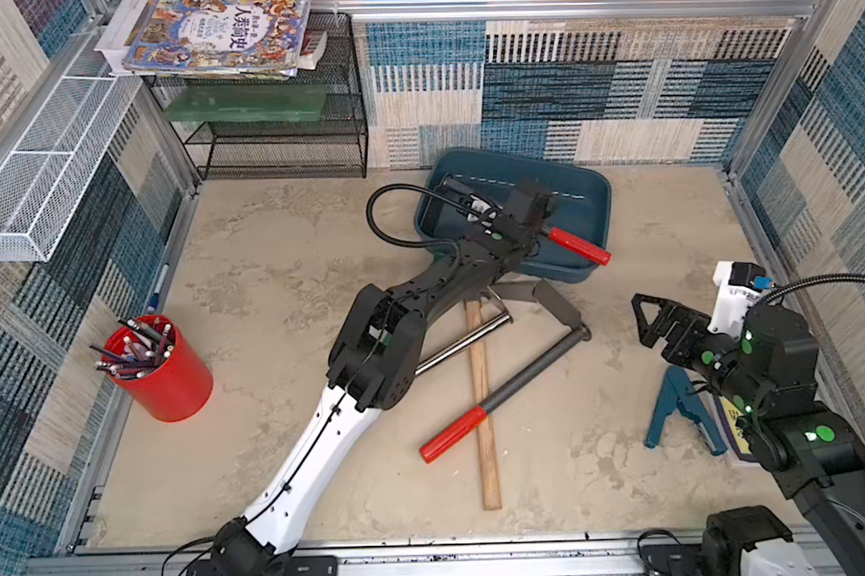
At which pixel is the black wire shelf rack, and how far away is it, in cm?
(324, 148), 121.6 cm
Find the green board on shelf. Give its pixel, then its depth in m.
(197, 101), 1.012 m
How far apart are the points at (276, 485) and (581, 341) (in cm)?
53.1
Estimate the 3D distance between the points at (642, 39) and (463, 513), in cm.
85.4
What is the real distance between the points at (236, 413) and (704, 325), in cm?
70.3
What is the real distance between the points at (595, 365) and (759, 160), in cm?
60.3
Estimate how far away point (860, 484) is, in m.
0.51
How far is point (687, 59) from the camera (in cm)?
107.3
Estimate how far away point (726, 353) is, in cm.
65.0
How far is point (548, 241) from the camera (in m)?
1.02
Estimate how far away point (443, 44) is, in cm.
104.3
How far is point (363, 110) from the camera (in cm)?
113.6
